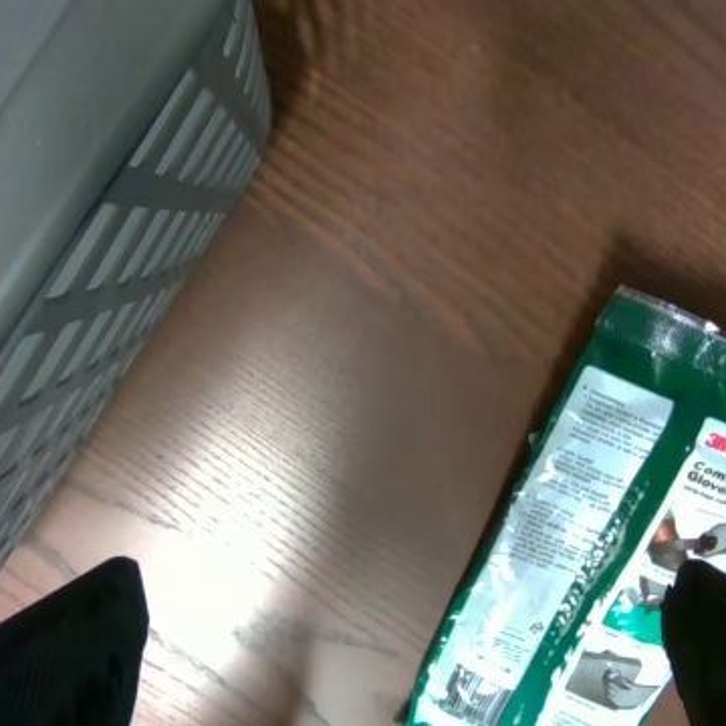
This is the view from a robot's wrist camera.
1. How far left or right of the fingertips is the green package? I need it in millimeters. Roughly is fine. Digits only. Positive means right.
+153
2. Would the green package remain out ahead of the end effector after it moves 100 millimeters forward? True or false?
True
